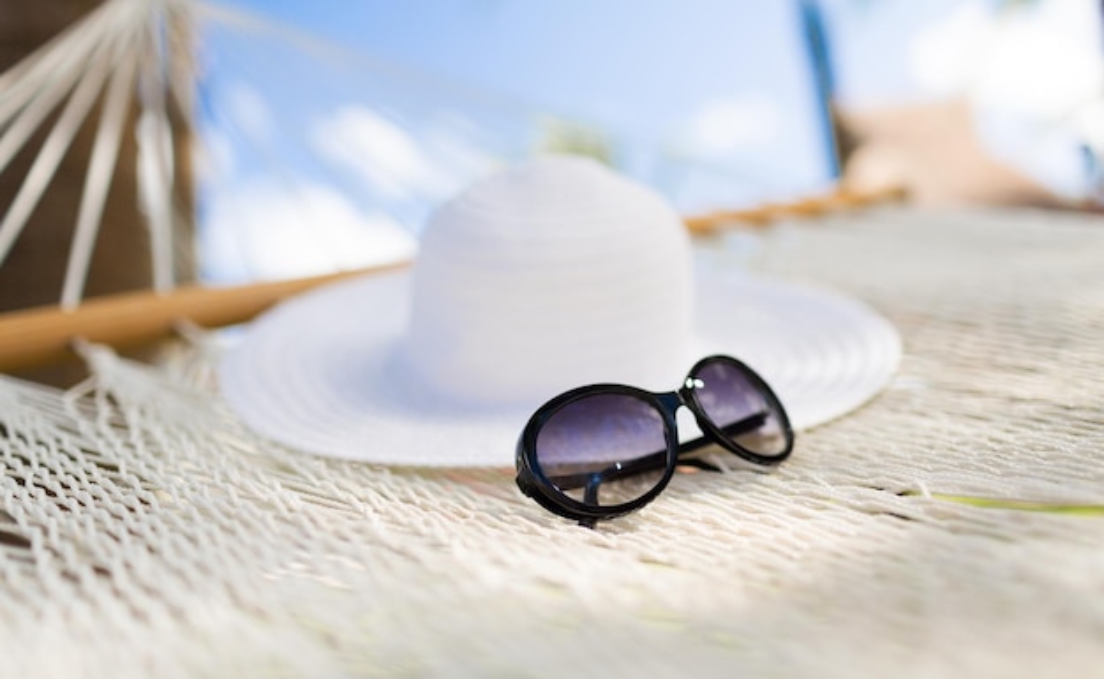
Can you tell how far the white sun hat is from the camera? Answer: 82.4 cm
The sunglasses located at x=644, y=438 to the sunglasses frame located at x=671, y=436, how far? Answer: 1.3 cm
Determine the distance from the dark tinted lens located at x=604, y=448 to the hat crown located at x=551, y=284. Answer: 12.6 cm
The sunglasses frame closer than pixel x=672, y=267? Write 1 for yes and 0 for no. Answer: 1
Let me know the depth of the dark tinted lens located at x=604, y=448. Answer: 73.5 cm
What distance separates pixel x=672, y=267 from pixel x=457, y=254? Answer: 12.5 cm
